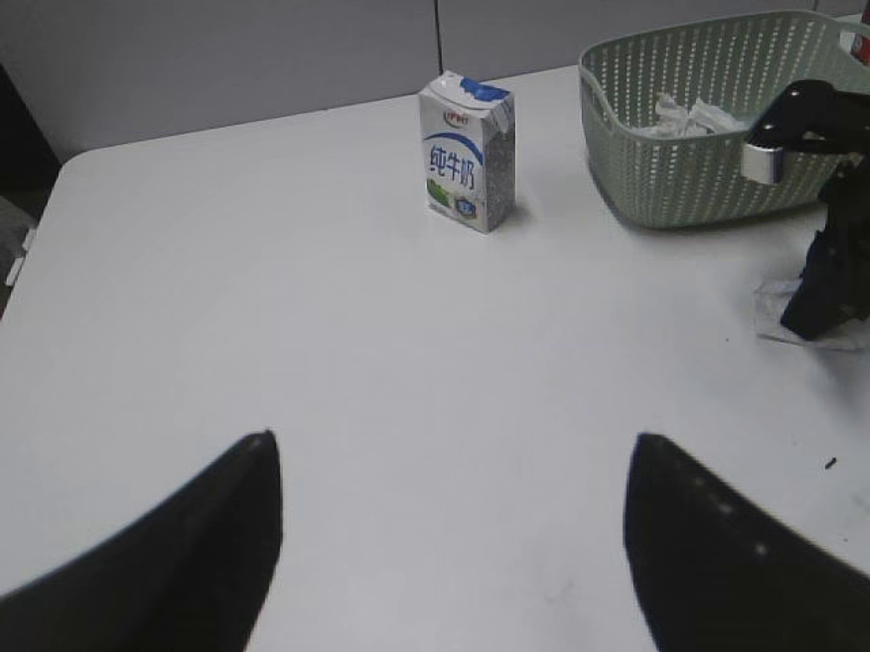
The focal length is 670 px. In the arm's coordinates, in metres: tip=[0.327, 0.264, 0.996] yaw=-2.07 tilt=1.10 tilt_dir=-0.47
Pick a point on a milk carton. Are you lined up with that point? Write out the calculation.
Milk carton: pixel (466, 116)
Going straight down, the gripper lands: below the picture
Gap right in the picture ≈ 0.009 m
Gap up in the picture ≈ 0.349 m
Picture right, in the arm's axes = (cos(yaw), sin(yaw)) = (cos(-2.07), sin(-2.07)) = (-0.479, -0.878)
Picture up, in the arm's axes = (-sin(yaw), cos(yaw)) = (0.878, -0.479)
Move = gap right × picture right + gap up × picture up = 0.009 × (-0.479, -0.878) + 0.349 × (0.878, -0.479) = (0.302, -0.175) m
Goal = tip + move = (0.327, 0.264) + (0.302, -0.175) = (0.629, 0.089) m
Distance to move = √(0.302² + (-0.175)²) = 0.349 m
Lined up (within 0.02 m)? 0.349 ≥ 0.02, so no
